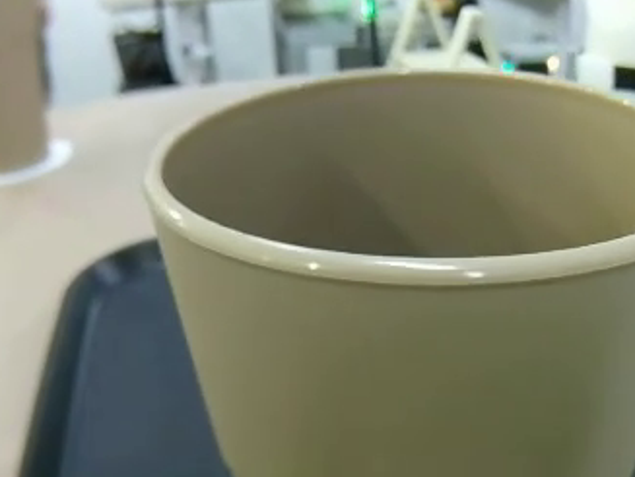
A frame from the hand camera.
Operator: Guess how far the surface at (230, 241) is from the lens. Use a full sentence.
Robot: Measured from the camera, the surface at (230, 241) is 2.8 in away.
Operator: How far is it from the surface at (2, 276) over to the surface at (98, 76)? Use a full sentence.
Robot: distance from the surface at (2, 276) to the surface at (98, 76) is roughly 102.9 in
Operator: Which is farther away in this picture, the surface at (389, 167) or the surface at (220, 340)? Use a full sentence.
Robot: Given the surface at (389, 167) and the surface at (220, 340), the farther one from the lens is the surface at (389, 167).
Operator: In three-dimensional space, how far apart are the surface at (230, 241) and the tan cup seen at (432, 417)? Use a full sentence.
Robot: The real-world distance between the surface at (230, 241) and the tan cup seen at (432, 417) is approximately 1.1 in.
